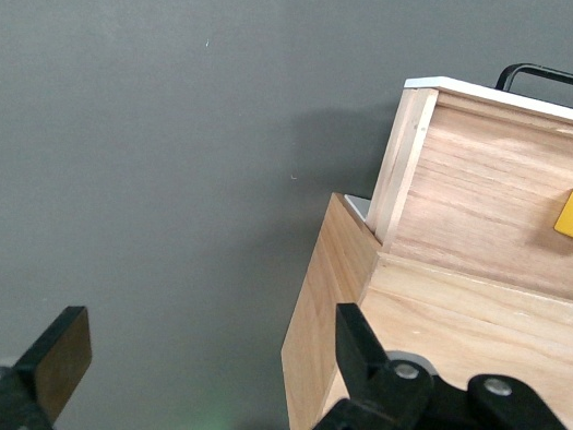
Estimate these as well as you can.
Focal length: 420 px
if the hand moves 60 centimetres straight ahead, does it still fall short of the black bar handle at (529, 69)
No.

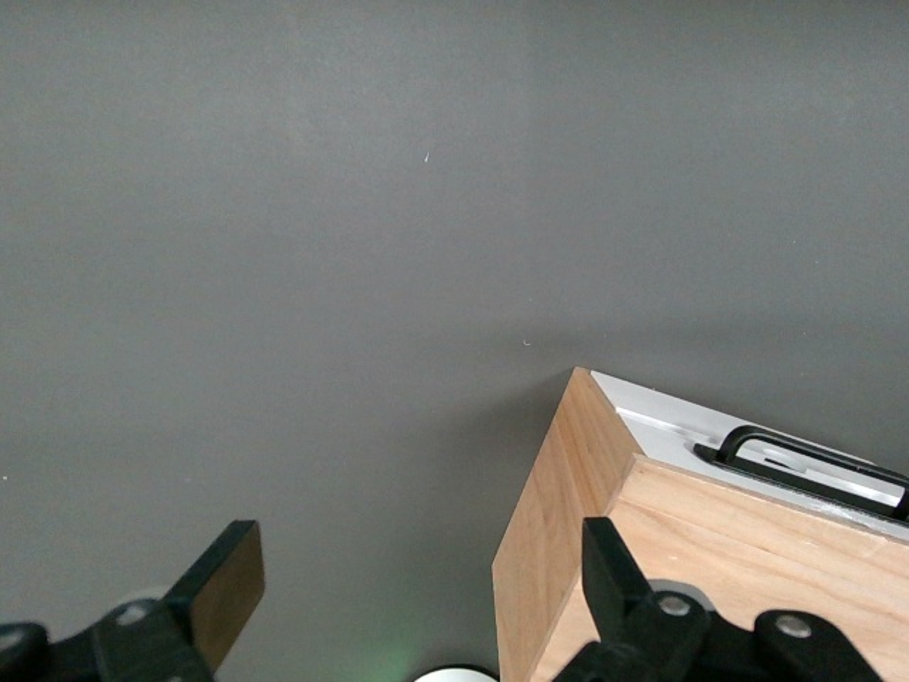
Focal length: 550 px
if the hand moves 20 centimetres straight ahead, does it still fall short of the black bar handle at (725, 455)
Yes.

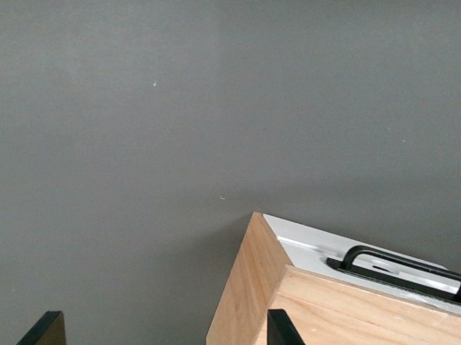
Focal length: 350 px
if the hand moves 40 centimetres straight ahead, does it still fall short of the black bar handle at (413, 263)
No.

